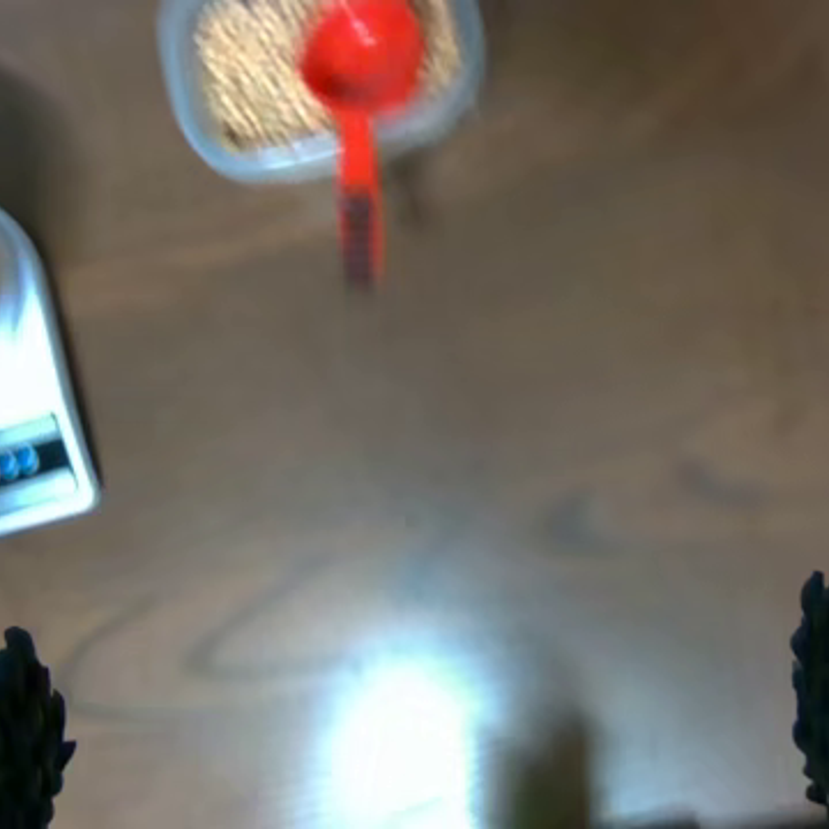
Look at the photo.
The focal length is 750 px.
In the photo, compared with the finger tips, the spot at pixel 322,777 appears lower.
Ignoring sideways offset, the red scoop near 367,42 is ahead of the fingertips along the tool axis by 35 centimetres.
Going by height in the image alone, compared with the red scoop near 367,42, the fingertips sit lower.
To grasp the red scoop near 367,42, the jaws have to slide left.
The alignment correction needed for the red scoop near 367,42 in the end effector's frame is 2 centimetres left and 8 centimetres up.
